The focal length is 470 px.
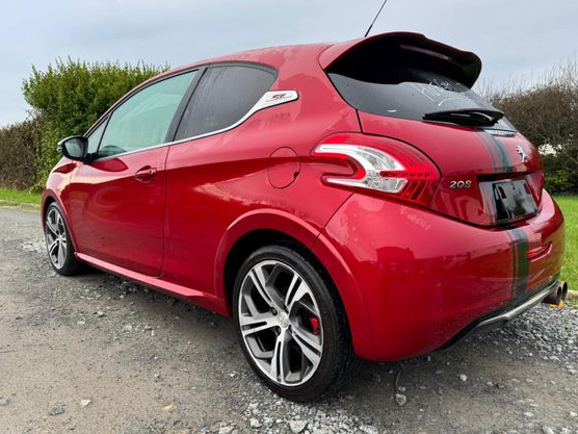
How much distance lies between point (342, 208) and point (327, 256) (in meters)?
0.21

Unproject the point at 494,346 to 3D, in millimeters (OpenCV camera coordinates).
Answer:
(1276, 801, 2945)

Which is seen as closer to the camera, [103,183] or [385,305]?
[385,305]

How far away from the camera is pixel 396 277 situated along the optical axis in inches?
71.7

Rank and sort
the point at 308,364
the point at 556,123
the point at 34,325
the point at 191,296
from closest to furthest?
the point at 308,364 → the point at 191,296 → the point at 34,325 → the point at 556,123

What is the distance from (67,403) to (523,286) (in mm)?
2248

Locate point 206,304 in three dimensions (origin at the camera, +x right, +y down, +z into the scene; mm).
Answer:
(-462, 488, 2638)

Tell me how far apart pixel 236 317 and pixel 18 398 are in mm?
1161

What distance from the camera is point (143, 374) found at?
2.62m

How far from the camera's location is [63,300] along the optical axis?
3817 millimetres

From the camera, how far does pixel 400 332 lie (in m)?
1.88

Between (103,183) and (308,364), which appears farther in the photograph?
(103,183)

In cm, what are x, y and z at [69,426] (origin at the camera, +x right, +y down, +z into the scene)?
(-100, 95, 213)

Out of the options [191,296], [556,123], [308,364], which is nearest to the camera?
[308,364]

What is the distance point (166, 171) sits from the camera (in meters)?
2.79

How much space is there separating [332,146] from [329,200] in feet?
0.78

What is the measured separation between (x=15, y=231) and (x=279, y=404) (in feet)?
20.6

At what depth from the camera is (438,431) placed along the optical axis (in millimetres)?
2092

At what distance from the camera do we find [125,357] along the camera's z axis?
111 inches

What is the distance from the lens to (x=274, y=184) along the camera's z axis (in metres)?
2.18

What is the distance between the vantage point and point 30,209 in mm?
10452

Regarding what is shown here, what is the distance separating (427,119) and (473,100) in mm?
563

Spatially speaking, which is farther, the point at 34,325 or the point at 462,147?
the point at 34,325
